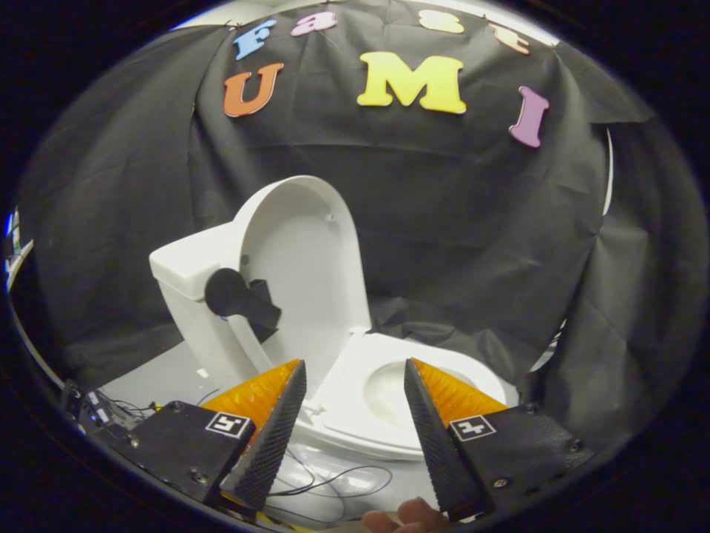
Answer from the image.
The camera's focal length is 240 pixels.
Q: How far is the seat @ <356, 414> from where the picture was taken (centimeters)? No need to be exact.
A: around 36 centimeters
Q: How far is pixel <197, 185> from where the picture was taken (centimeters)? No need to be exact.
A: around 96 centimeters
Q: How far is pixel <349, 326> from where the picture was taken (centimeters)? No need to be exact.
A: around 59 centimeters
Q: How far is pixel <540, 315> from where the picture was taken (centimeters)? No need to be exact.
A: around 86 centimeters
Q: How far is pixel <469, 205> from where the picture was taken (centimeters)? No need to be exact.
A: around 85 centimeters
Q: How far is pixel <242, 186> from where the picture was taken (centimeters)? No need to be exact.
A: around 98 centimeters
